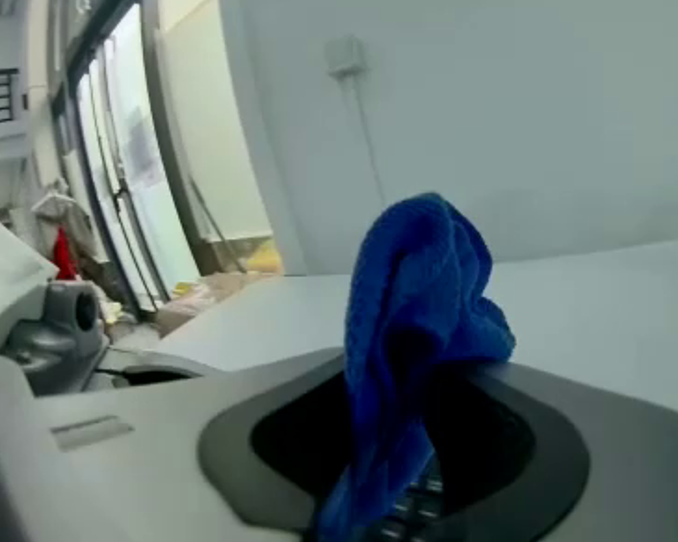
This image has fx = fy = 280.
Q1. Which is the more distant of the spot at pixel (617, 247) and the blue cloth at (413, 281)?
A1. the spot at pixel (617, 247)

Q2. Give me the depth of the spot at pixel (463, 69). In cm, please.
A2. Estimated at 44.3 cm.

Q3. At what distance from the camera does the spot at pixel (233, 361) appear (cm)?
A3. Maybe 45.2 cm.

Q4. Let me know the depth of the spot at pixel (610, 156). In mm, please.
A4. It's 372 mm away.

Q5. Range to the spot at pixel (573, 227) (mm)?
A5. Somewhere near 476 mm.

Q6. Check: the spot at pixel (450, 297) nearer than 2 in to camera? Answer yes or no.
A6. No.

